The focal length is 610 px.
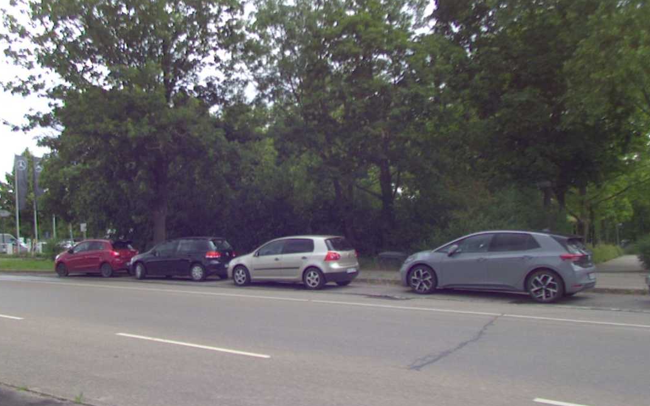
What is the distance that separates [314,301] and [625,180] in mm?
40983

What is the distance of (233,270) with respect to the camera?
18.1 metres

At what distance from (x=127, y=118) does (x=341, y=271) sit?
12.0 meters

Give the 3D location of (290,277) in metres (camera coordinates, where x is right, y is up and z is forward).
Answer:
(-0.98, -2.03, 17.05)

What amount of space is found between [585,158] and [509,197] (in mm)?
5318

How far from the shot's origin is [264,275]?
1754 cm

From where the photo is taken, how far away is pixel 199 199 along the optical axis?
33.5 metres

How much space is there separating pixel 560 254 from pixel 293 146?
49.3ft

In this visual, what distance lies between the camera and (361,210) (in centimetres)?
2938

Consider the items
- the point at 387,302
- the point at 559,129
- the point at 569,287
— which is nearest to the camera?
the point at 569,287

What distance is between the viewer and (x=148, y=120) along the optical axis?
2178 cm

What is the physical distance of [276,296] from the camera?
52.7 ft

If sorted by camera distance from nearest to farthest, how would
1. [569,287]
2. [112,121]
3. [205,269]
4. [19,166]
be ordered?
1. [569,287]
2. [205,269]
3. [112,121]
4. [19,166]

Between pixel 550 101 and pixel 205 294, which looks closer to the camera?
pixel 205 294

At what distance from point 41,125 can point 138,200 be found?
472 centimetres

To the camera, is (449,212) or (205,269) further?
(449,212)

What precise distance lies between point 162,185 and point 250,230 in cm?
650

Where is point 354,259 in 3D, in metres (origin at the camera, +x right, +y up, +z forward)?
(0.80, -1.55, 17.24)

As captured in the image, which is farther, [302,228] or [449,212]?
[302,228]

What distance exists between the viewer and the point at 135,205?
78.0 feet

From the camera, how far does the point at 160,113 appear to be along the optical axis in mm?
20731

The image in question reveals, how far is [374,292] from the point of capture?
1697cm

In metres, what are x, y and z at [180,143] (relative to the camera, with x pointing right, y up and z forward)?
(-5.73, 2.30, 23.72)
